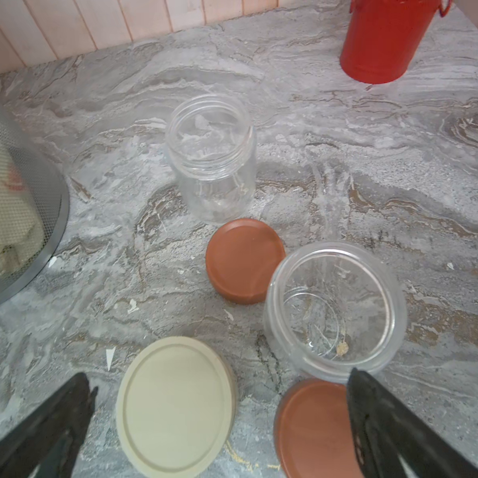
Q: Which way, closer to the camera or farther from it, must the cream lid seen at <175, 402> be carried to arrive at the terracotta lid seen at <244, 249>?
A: farther
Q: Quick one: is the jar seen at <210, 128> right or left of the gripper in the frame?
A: left
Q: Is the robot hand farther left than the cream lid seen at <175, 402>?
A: no
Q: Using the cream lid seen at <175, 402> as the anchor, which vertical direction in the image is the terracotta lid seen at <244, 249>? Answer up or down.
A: up
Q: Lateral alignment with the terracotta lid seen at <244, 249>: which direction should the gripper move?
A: right
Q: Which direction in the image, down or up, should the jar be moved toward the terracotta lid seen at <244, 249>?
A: down
